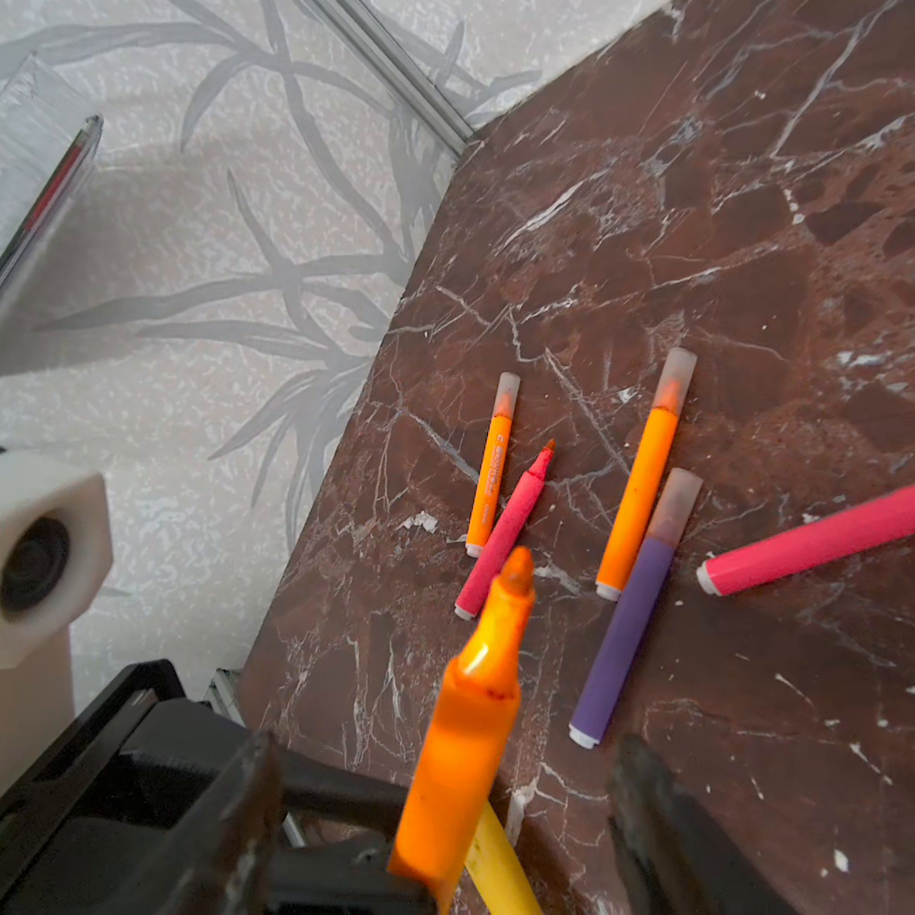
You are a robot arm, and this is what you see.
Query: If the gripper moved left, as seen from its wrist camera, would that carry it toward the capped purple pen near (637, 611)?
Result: no
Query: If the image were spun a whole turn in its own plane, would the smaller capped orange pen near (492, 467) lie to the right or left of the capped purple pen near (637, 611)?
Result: left
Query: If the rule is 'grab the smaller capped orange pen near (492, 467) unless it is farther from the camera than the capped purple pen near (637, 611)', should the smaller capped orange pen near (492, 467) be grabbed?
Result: no
